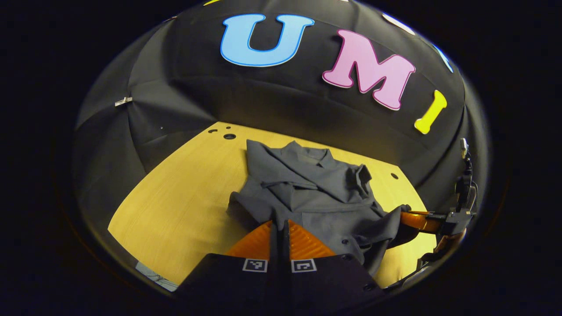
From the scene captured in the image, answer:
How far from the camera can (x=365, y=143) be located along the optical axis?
588mm

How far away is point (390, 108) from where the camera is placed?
40.1 centimetres

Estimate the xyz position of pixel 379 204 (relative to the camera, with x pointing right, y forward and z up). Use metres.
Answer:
(0.279, 0.308, -0.140)

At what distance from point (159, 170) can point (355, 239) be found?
58.3cm

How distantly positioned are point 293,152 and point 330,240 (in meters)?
0.37

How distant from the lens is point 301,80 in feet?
1.37

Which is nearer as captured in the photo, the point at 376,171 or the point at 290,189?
the point at 290,189

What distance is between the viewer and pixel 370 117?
47.3 cm

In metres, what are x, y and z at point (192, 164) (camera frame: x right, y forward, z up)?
(-0.280, 0.387, -0.012)

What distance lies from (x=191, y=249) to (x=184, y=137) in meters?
0.69

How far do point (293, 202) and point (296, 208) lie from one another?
1.8cm

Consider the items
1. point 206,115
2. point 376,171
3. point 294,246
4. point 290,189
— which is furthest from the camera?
point 206,115

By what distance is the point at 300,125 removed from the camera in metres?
0.59

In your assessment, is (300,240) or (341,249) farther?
(341,249)

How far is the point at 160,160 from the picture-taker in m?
0.59

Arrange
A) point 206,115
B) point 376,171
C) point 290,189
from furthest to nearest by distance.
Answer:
point 206,115 → point 376,171 → point 290,189

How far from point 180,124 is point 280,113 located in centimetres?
53.8

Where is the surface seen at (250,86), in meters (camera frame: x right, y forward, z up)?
(-0.116, 0.467, 0.330)

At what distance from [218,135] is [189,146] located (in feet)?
0.46

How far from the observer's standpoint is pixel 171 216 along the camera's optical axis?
22.1cm

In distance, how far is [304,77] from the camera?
0.41 meters

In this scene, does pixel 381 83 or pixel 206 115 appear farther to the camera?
pixel 206 115

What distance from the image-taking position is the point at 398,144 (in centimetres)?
53.1
